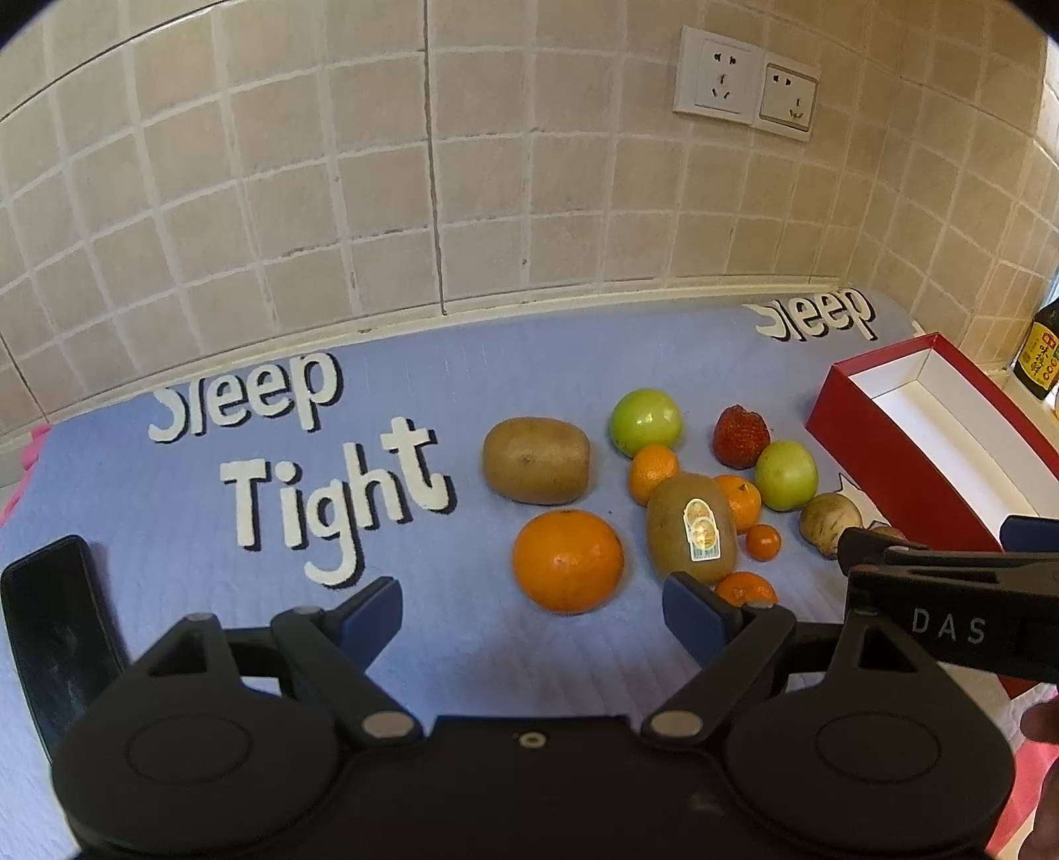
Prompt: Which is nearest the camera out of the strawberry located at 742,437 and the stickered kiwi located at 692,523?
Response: the stickered kiwi

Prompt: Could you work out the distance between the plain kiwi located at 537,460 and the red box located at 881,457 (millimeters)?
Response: 257 millimeters

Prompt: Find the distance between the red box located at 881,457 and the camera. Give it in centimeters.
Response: 30.0 centimeters

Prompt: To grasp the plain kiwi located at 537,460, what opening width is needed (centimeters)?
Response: 6.7 centimeters

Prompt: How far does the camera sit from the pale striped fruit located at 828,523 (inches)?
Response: 10.7 inches

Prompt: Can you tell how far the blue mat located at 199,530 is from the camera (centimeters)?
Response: 27.7 centimeters

